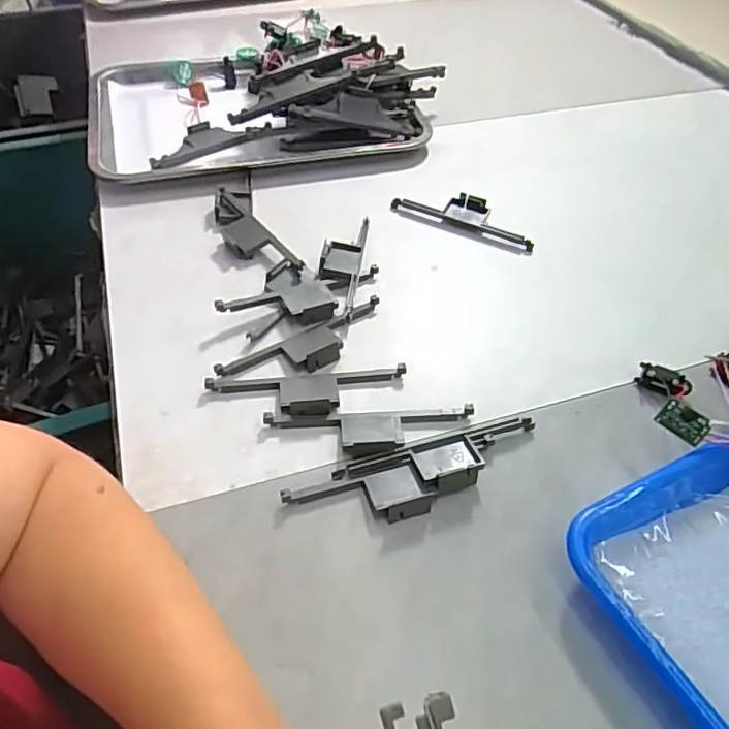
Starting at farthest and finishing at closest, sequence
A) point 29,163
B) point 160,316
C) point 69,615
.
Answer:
point 29,163 → point 160,316 → point 69,615

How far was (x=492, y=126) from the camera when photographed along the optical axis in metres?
0.699

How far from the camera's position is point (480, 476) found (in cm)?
37.1

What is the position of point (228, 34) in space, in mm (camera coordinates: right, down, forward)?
(-207, -503, 894)

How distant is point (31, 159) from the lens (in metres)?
0.790

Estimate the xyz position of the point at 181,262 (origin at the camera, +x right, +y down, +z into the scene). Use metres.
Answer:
(-0.158, -0.088, 0.505)

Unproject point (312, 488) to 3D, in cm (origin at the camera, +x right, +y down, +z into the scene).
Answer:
(-3.2, 7.6, 36.0)

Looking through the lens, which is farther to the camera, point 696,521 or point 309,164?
point 309,164

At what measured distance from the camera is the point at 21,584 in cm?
26.5

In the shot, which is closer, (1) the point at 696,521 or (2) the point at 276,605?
(2) the point at 276,605

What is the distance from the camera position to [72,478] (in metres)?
0.293

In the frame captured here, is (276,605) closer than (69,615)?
No

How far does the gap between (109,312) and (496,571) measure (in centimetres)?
34.5

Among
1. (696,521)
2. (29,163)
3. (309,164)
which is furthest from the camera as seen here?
(29,163)

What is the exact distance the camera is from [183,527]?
0.338 metres

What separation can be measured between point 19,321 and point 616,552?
0.782 m

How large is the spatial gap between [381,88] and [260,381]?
0.404m

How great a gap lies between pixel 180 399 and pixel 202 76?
485mm

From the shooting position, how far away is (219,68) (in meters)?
0.711

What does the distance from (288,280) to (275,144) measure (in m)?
0.230

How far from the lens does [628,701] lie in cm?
28.9

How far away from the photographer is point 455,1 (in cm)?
104.3

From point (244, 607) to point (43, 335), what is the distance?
0.625 m
